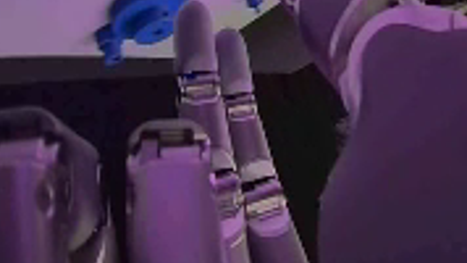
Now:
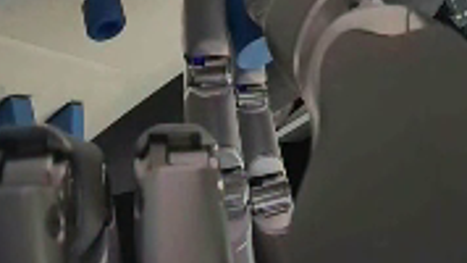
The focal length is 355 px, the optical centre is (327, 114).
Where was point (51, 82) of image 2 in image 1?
out of view
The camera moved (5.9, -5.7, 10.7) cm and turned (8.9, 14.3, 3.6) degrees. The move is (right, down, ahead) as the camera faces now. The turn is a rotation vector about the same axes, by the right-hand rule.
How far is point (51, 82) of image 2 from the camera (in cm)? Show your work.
Match in image 1: out of view, so can't triangulate
Depth ≈ 13.8 cm
